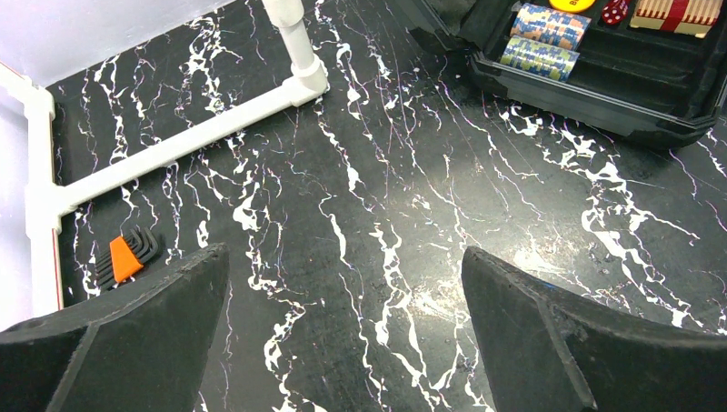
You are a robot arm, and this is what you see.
Looking at this photo, what's the depth of the spot at pixel 487,139?
Around 41 centimetres.
Is the spot at pixel 138,126 nearer than 100 centimetres to the camera or not? (yes/no)
Yes.
At what distance from the camera does the spot at pixel 405,36 appear?
Around 49 centimetres.
please estimate depth for the spot at pixel 636,13
Around 41 centimetres.
Give me the range from the camera to the spot at pixel 247,129.
Around 47 centimetres.
Which is closer: the spot at pixel 352,330, the spot at pixel 323,83?
The spot at pixel 352,330.
Distance from the spot at pixel 636,13 to the spot at pixel 487,139?
Around 20 centimetres.
How much is the distance from the spot at pixel 323,83 to the spot at pixel 352,330?
Around 28 centimetres.
